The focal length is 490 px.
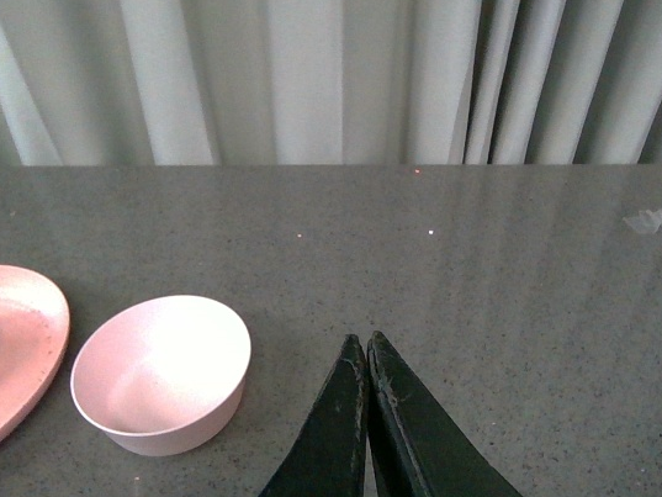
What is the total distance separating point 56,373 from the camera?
1.193 ft

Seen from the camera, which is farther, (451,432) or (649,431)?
(649,431)

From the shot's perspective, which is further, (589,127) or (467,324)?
(589,127)

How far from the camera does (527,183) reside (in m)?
0.641

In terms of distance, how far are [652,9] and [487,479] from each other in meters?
0.673

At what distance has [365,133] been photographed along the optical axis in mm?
654

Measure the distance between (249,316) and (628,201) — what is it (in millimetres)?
482

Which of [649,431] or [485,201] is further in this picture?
[485,201]

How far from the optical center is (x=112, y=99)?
0.655m

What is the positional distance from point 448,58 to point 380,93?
93mm

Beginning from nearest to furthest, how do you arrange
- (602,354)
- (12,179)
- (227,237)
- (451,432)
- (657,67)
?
1. (451,432)
2. (602,354)
3. (227,237)
4. (657,67)
5. (12,179)

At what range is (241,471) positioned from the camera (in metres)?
0.318

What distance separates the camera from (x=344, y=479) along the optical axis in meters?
0.063

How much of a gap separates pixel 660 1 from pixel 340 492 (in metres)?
0.684

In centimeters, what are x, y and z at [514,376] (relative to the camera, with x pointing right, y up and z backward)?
(14.2, -9.9, -38.1)

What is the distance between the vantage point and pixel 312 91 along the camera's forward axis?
24.38 inches

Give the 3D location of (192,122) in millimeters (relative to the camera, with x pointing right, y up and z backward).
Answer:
(-183, 167, -644)

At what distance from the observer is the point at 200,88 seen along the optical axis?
2.040ft

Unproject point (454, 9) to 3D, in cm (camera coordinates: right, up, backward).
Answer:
(13.7, 26.6, -53.8)

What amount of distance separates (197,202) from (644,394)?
19.09 inches

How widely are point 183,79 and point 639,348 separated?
1.860ft

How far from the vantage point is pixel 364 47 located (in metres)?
0.586

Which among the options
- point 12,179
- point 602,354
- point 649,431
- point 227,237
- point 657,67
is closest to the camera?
point 649,431
